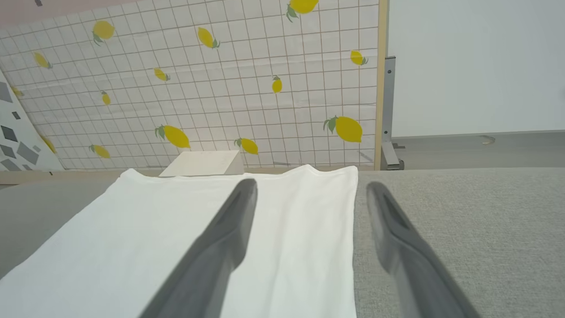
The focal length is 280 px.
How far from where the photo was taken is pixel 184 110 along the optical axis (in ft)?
3.060

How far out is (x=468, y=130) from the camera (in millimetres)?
945

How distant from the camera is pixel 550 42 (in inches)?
29.84

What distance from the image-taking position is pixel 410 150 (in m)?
1.049

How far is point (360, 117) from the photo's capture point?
0.821 meters

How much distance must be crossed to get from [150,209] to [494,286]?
37.5 cm

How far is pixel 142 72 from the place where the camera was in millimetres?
890

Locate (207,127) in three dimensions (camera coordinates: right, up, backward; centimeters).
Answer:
(-24.8, 10.3, -95.1)

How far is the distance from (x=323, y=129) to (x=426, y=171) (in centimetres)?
50.9

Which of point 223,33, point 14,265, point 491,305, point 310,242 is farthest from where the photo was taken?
point 223,33

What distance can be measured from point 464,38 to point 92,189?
1.017 meters

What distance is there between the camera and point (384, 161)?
2.994 ft

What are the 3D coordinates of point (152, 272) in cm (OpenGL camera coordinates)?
(-12.4, -10.8, -26.8)

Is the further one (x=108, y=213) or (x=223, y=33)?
(x=223, y=33)

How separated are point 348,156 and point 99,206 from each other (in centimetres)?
69.1

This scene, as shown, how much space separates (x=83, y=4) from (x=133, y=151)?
49.2cm

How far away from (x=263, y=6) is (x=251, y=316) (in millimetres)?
726

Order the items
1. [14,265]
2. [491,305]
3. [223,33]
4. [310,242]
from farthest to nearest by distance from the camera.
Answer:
[223,33] → [14,265] → [310,242] → [491,305]

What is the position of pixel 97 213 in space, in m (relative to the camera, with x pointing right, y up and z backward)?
(-0.244, -0.072, -0.377)

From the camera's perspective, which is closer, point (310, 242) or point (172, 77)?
point (310, 242)

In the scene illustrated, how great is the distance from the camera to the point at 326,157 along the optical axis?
0.915 meters

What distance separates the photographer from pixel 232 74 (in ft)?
2.739
